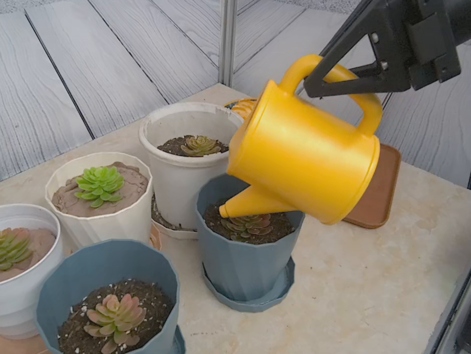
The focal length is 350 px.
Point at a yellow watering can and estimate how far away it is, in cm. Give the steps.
Pixel: (305, 159)
Edges: (238, 131), (378, 152)
Size in the image = √((378 - 238)² + (152 - 131)²) = 142 px
Actual size ≈ 12.5 cm
Depth = focal length · actual size / size in the image = 350 · 12.5 / 142 = 30.8 cm
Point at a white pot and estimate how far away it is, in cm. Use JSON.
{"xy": [2, 303], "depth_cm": 36.0}
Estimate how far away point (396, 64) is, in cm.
26.6
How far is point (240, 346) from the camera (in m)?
0.43
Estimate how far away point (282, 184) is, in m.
0.32
